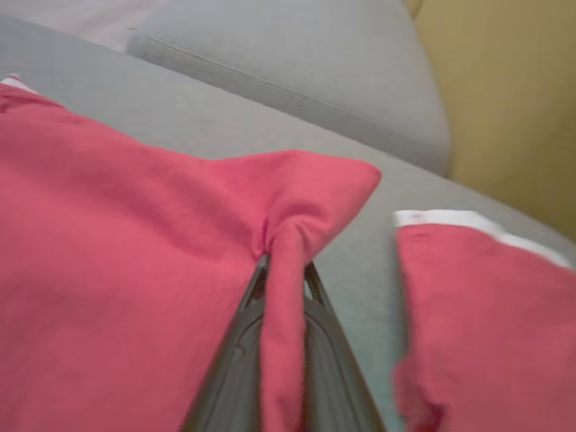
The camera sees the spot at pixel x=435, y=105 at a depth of 51.1 cm.
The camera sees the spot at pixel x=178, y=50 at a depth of 43.4 cm.
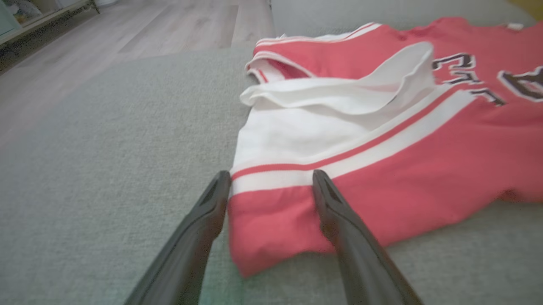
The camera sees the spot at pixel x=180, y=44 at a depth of 125.8 cm.
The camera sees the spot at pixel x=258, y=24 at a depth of 142.4 cm.
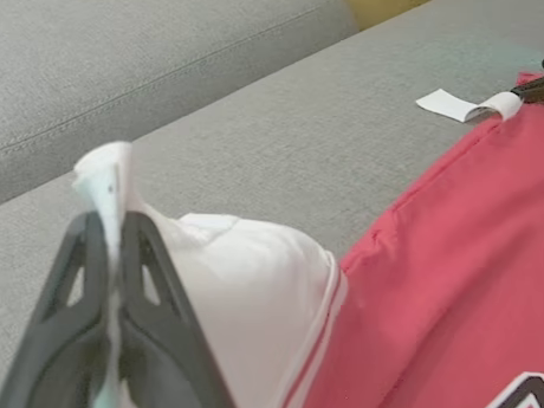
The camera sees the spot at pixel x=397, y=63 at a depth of 45.4 cm.
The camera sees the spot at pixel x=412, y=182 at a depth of 32.5 cm.
